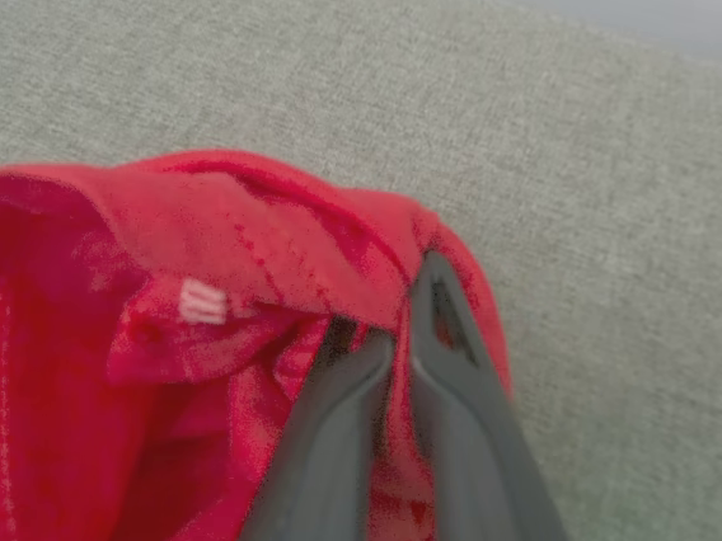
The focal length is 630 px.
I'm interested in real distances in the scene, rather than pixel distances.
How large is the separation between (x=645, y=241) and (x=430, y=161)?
0.06 meters

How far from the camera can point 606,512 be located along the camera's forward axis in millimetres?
121

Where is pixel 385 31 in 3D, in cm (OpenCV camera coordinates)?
(0.7, -7.1, 18.0)

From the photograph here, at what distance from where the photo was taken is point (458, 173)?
15.6 centimetres

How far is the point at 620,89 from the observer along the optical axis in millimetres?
169

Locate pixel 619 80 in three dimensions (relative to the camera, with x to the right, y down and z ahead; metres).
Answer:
(0.074, -0.054, 0.170)

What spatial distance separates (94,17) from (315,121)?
0.08 meters

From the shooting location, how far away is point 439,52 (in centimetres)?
17.5

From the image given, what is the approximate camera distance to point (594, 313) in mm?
138

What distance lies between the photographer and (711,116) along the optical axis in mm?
165

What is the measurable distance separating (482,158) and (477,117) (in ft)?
0.04

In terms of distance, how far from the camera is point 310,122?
16.4 centimetres

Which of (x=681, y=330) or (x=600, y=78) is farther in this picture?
(x=600, y=78)

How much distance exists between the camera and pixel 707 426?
0.13m

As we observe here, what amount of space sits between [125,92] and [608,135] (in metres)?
0.13

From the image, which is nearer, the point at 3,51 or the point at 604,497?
the point at 604,497

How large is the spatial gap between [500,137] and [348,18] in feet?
0.20

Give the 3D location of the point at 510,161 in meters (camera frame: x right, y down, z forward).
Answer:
(0.038, -0.028, 0.157)

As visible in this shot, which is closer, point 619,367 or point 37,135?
point 619,367

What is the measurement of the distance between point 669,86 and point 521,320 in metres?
0.09

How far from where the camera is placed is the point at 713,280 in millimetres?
141
